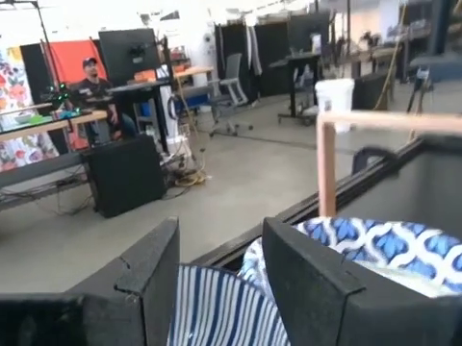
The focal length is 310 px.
Prompt: Estimate the distance between the fingertips and the top striped bowl at pixel (225,315).
(1) 4.5 in
(2) 8.7 in
(3) 2.4 in
Response: 1

